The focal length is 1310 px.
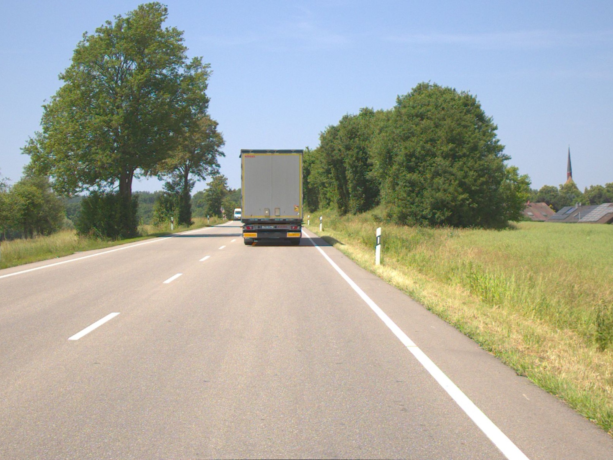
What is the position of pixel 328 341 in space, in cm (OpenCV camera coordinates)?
(26, 129, 1534)

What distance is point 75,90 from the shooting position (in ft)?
254

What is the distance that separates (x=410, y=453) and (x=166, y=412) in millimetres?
2305

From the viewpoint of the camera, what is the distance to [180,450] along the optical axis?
837 cm

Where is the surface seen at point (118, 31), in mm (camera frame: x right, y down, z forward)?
(-10510, -11069, 73490)

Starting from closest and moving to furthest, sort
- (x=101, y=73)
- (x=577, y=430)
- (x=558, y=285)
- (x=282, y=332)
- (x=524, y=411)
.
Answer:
(x=577, y=430)
(x=524, y=411)
(x=282, y=332)
(x=558, y=285)
(x=101, y=73)

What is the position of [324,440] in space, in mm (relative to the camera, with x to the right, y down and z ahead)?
(118, 1384, 8701)

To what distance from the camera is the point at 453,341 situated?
50.4 feet

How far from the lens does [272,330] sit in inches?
656

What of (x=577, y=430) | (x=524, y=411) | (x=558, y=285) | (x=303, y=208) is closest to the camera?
(x=577, y=430)

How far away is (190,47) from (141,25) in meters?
5.46

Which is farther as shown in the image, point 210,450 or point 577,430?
point 577,430

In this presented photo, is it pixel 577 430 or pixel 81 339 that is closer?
pixel 577 430

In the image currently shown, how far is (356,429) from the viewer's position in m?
9.18

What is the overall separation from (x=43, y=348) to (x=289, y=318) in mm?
4785

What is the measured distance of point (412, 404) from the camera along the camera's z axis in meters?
10.5

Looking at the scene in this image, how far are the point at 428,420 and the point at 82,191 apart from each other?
69300 mm

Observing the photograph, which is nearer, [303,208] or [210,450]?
[210,450]

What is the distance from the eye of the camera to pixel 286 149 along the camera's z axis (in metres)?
53.2

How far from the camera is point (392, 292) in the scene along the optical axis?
961 inches

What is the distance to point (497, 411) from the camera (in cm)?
1001

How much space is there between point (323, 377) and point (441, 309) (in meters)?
8.01

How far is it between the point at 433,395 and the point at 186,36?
228 feet
